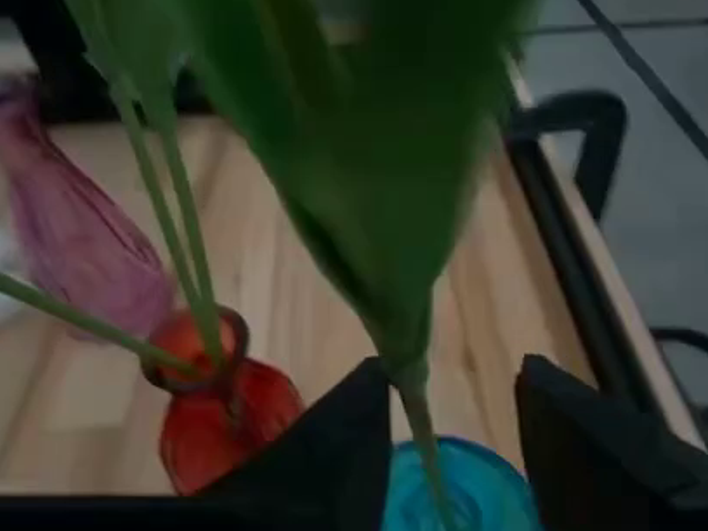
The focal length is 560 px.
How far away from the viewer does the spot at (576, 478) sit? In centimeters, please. around 7.4 centimeters
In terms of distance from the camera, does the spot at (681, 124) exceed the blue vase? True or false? true
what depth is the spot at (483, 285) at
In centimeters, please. around 34.7 centimeters
